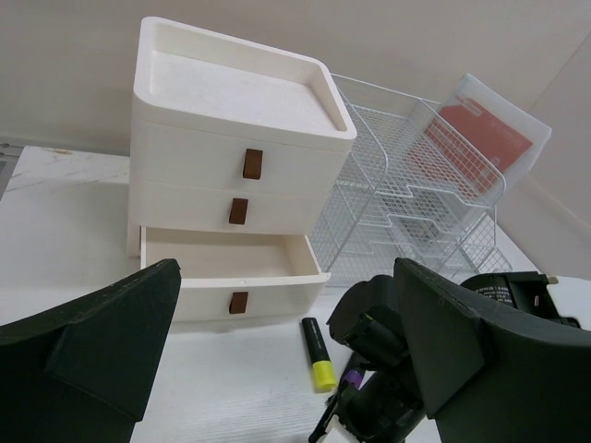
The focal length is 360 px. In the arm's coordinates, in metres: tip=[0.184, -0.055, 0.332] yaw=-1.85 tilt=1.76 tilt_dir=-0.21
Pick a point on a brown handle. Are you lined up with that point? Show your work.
Brown handle: pixel (253, 157)
Where the gripper would land if lowered vertically: below the image
Offset right in the image ≈ -0.013 m
Offset up in the image ≈ 0.275 m
Image right, in the arm's axes = (cos(yaw), sin(yaw)) = (cos(-1.85), sin(-1.85)) = (-0.276, -0.961)
Image up, in the arm's axes = (-sin(yaw), cos(yaw)) = (0.961, -0.276)
Move = offset right × image right + offset up × image up = -0.013 × (-0.276, -0.961) + 0.275 × (0.961, -0.276) = (0.268, -0.063) m
Goal = tip + move = (0.184, -0.055) + (0.268, -0.063) = (0.452, -0.118) m
Length of the move = √(0.268² + (-0.063)²) = 0.275 m
Lined up (within 0.02 m)? 0.275 ≥ 0.02, so no
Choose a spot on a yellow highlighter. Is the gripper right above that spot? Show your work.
Yellow highlighter: pixel (325, 378)
Where the gripper would land if lowered vertically: below the image
Offset right in the image ≈ 0.146 m
Offset up in the image ≈ 0.131 m
Image right, in the arm's axes = (cos(yaw), sin(yaw)) = (cos(-1.85), sin(-1.85)) = (-0.276, -0.961)
Image up, in the arm's axes = (-sin(yaw), cos(yaw)) = (0.961, -0.276)
Move = offset right × image right + offset up × image up = 0.146 × (-0.276, -0.961) + 0.131 × (0.961, -0.276) = (0.086, -0.176) m
Goal = tip + move = (0.184, -0.055) + (0.086, -0.176) = (0.270, -0.231) m
Length of the move = √(0.086² + (-0.176)²) = 0.196 m
Lined up (within 0.02 m)? 0.196 ≥ 0.02, so no
